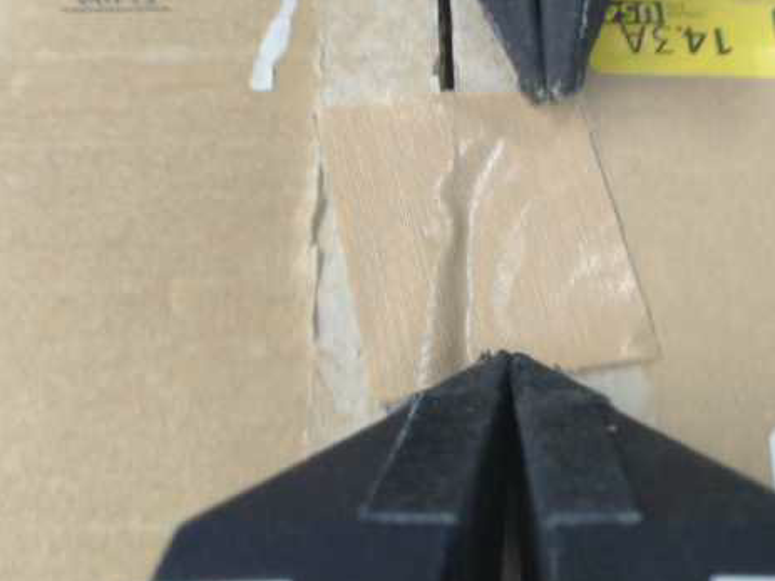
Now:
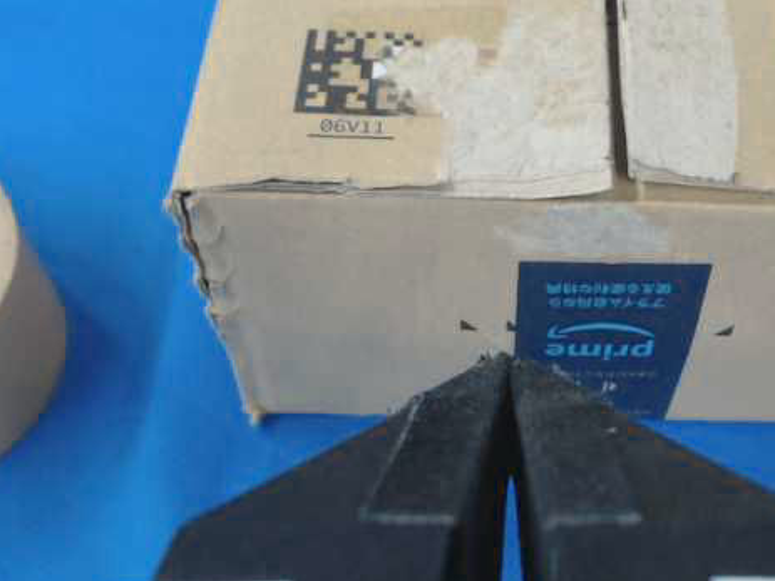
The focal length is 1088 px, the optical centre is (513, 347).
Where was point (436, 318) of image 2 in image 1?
out of view
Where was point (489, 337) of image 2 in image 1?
out of view
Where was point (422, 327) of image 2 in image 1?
out of view
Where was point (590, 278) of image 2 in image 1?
out of view
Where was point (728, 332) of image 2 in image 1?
out of view
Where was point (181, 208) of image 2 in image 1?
out of view
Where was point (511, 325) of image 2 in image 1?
out of view
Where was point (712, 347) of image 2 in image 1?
out of view
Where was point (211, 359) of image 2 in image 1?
out of view
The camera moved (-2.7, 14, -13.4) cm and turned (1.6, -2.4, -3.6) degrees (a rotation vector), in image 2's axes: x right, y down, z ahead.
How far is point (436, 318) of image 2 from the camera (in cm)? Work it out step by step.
In image 1: out of view, so can't triangulate
Depth by eye ≈ 30.2 cm
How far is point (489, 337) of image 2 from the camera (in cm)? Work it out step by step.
In image 1: out of view, so can't triangulate
Depth by eye ≈ 30.9 cm
